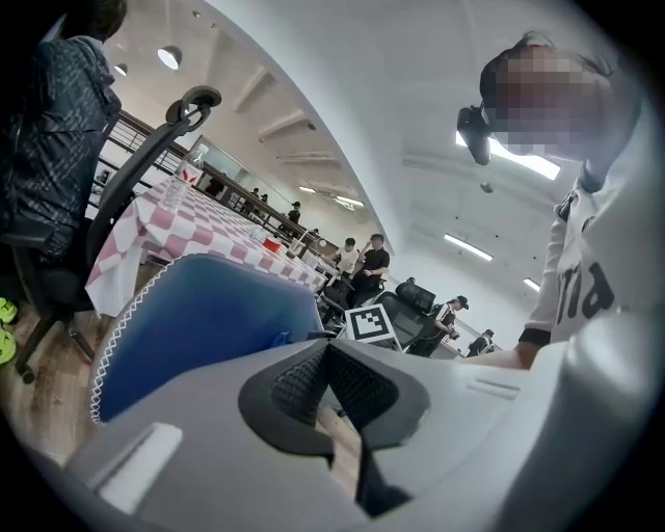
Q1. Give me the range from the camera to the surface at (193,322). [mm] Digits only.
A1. 156

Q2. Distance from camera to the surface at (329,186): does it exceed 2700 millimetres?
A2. yes

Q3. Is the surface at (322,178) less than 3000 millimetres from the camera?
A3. no

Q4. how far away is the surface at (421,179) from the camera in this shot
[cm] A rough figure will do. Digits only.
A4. 282

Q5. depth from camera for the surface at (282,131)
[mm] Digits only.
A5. 3702

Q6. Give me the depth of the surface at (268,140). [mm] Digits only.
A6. 4363

